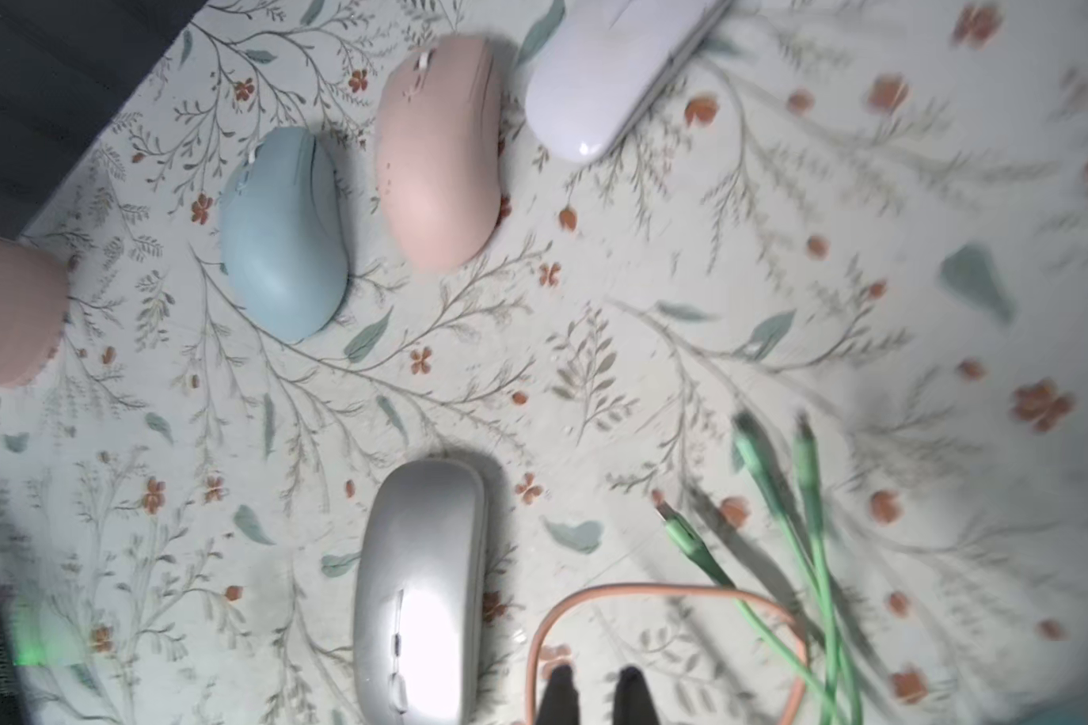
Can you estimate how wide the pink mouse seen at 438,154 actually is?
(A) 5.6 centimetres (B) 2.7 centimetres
A
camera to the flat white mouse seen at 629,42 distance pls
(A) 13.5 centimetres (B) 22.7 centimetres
B
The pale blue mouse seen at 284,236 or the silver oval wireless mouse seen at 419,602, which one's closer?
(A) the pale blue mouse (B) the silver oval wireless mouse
B
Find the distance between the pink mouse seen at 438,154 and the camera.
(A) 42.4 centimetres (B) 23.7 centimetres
B
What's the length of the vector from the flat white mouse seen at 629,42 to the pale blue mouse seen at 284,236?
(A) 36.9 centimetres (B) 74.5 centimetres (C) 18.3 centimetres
C
